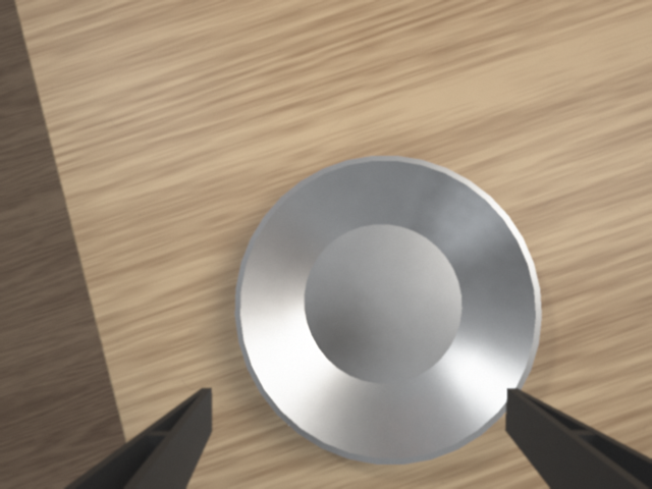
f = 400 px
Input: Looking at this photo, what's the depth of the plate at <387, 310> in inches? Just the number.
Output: 9.1
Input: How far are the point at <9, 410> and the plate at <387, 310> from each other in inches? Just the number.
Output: 51.8
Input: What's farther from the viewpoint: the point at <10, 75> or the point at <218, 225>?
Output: point at <10, 75>
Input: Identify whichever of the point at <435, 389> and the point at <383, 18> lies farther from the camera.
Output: point at <383, 18>
